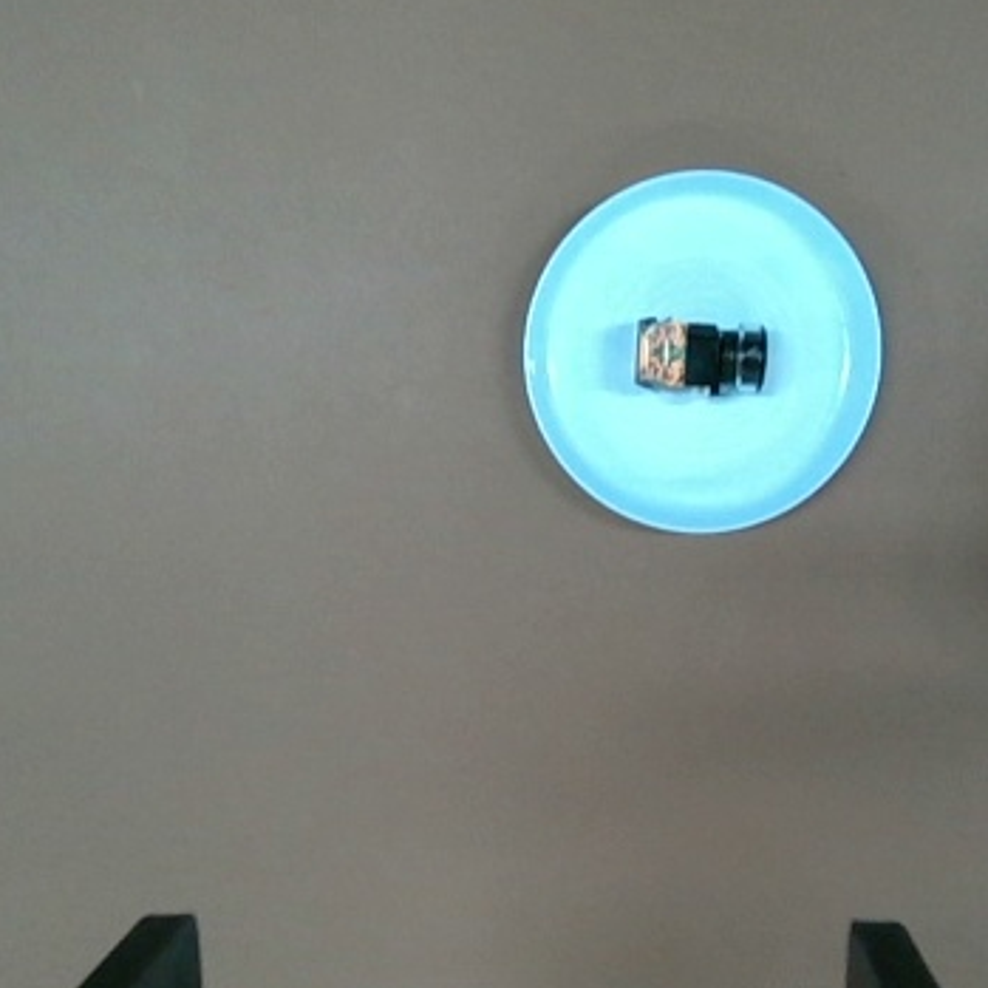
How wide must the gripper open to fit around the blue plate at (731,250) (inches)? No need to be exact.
Just about 7 in.
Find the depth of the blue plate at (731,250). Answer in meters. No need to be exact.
Depth: 0.57 m.
